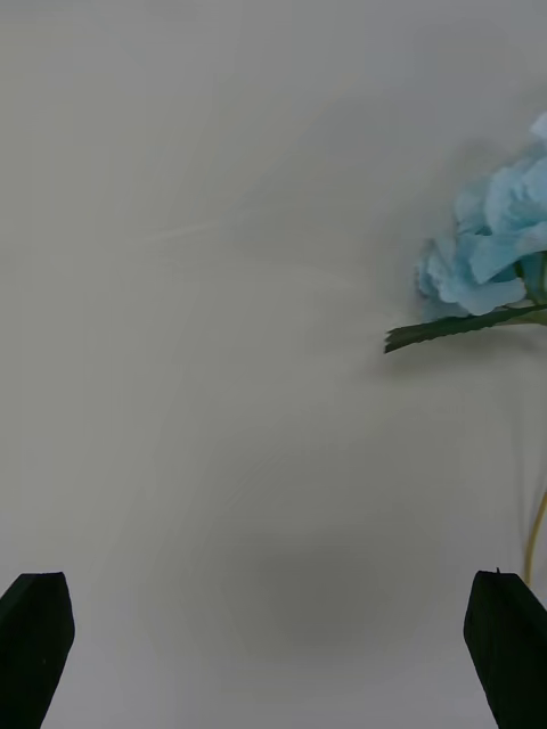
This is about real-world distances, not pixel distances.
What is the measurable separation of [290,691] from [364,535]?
0.116 meters

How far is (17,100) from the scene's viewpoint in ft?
0.644

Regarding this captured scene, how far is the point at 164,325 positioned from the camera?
0.225 m

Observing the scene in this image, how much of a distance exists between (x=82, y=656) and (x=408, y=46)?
37.1cm

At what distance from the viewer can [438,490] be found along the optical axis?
0.877 ft

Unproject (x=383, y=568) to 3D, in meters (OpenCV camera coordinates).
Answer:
(0.069, 0.126, 0.273)

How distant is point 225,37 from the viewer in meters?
0.203

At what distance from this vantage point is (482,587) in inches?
3.72

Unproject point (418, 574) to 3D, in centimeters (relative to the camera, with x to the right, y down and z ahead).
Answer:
(9.2, 13.2, 27.8)

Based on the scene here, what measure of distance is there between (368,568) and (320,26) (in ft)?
0.963

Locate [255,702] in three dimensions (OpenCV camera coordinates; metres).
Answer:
(-0.010, 0.213, 0.279)

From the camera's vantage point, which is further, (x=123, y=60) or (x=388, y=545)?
(x=388, y=545)

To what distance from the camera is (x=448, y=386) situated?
25.5 cm

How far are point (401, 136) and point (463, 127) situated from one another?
0.110ft

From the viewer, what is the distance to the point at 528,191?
183 mm

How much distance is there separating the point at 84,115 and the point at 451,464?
26.6 cm

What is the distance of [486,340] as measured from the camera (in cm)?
25.2

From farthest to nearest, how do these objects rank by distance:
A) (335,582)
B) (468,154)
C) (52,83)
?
(335,582) > (468,154) > (52,83)

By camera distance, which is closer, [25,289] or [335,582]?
[25,289]

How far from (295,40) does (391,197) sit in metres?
0.086

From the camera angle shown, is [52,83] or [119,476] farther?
[119,476]

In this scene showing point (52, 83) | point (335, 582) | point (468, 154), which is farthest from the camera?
point (335, 582)

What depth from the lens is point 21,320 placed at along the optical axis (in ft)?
0.704
